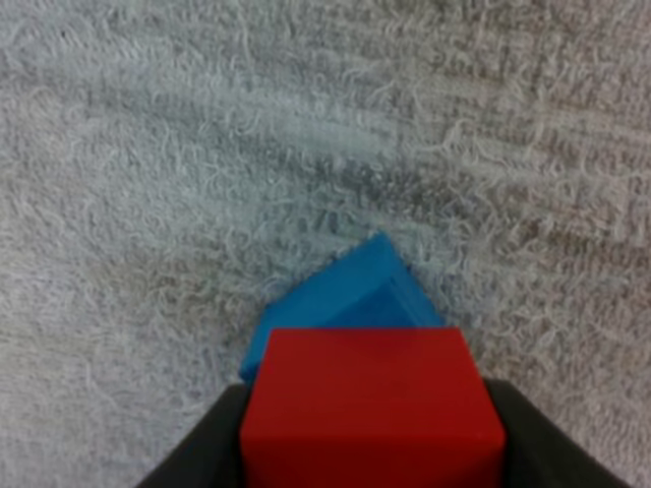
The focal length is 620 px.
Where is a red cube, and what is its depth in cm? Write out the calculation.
Position in the image: (378, 409)
Edge pixels: (248, 408), (492, 408)
Span in pixels = 492 - 248 = 244 px
Real span ≈ 3.8 cm
Distance = focal length · real span / span in pixels = 620 · 3.8 / 244 = 9.7 cm
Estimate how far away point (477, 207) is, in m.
0.161
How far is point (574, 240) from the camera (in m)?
0.163
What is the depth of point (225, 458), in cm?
8.6
